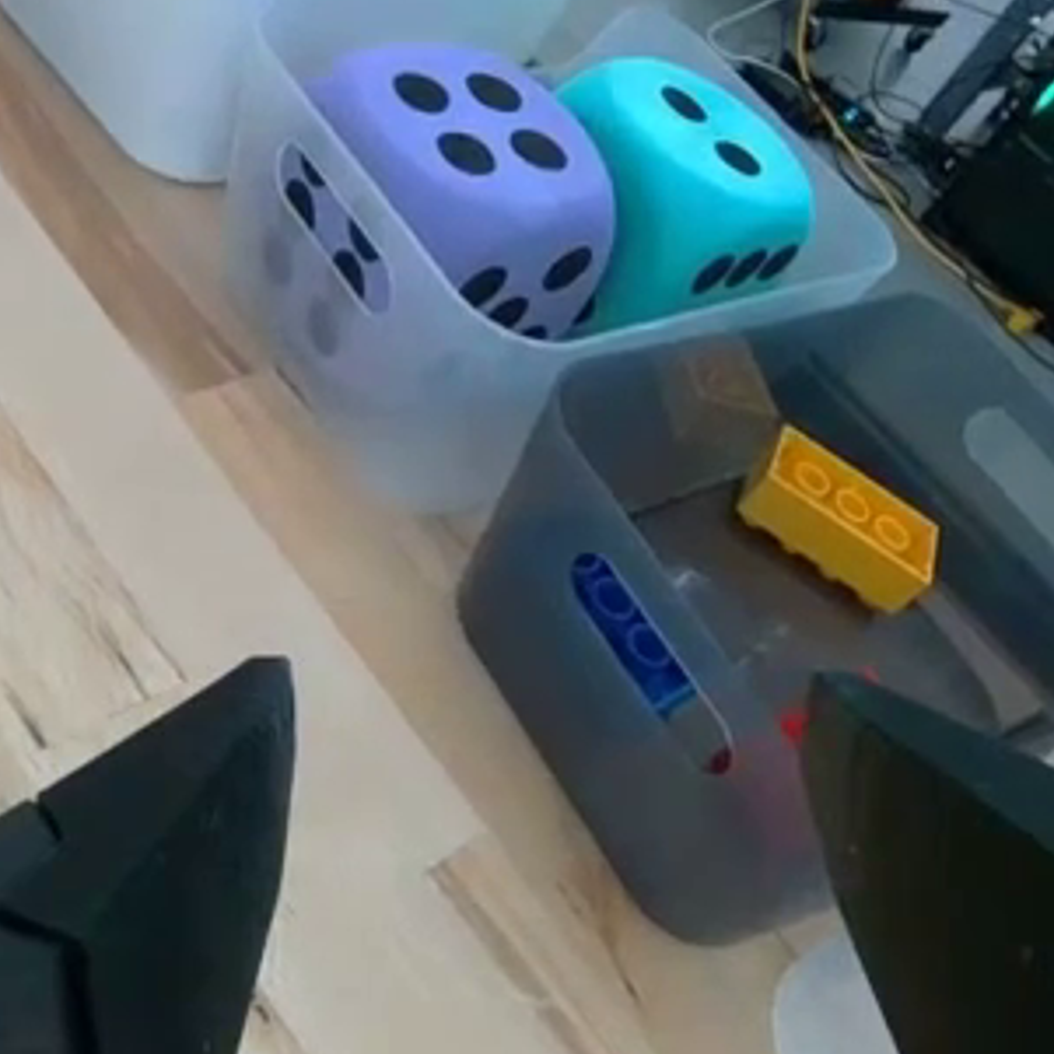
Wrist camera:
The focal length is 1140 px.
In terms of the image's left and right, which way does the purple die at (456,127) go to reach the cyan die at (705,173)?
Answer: right
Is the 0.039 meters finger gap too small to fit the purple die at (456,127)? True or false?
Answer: true
